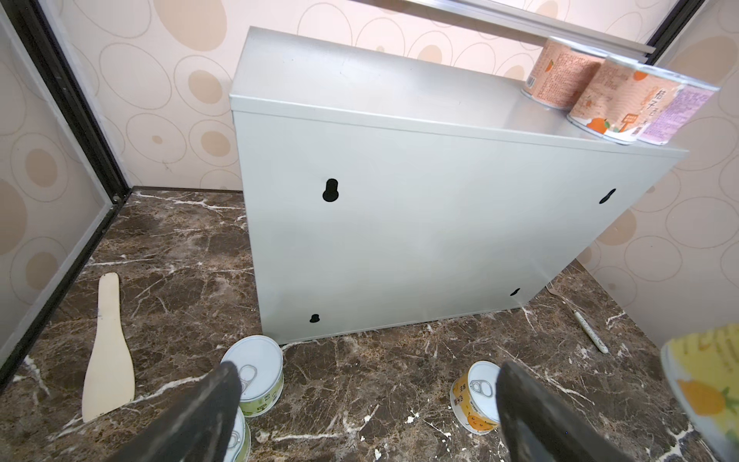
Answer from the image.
camera proximity the wooden spatula at column 108, row 347 vs point column 142, row 135 = wooden spatula at column 108, row 347
camera proximity point column 189, row 402 vs the fork at column 576, row 315 = point column 189, row 402
camera proximity point column 106, row 443 vs point column 617, row 215 = point column 106, row 443
camera proximity point column 225, row 49 vs point column 360, row 290 = point column 360, row 290
sensor-to-point column 154, row 27 distance (centimeters) = 43.6
Distance (the fork at column 576, row 315, the wooden spatula at column 108, row 347) (centimeters) = 84.4
line length point column 106, row 443 to point column 154, row 27 (centimeters) = 56.9
